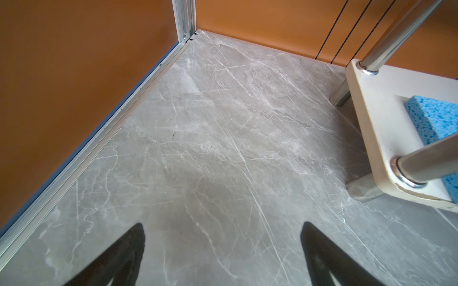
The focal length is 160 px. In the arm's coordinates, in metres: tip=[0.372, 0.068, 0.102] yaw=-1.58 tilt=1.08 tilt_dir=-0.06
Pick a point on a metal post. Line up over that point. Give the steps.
Metal post: pixel (401, 29)
Going straight down, the gripper lands at: (214, 245)
Error right in the picture ~ 0.215 m
Error up in the picture ~ 0.197 m
Picture right, in the arm's axes = (cos(yaw), sin(yaw)) = (cos(-1.58), sin(-1.58)) = (-0.009, -1.000)
Picture up, in the arm's axes = (-sin(yaw), cos(yaw)) = (1.000, -0.009)
Move = error right * picture right + error up * picture up = 0.215 * (-0.009, -1.000) + 0.197 * (1.000, -0.009) = (0.195, -0.217) m
New position = tip + move = (0.372, 0.068) + (0.195, -0.217) = (0.567, -0.149) m
Distance to move = sqrt(0.195**2 + (-0.217)**2) = 0.292 m
Lined up before the move (within 0.02 m)? 0.292 >= 0.02, so no
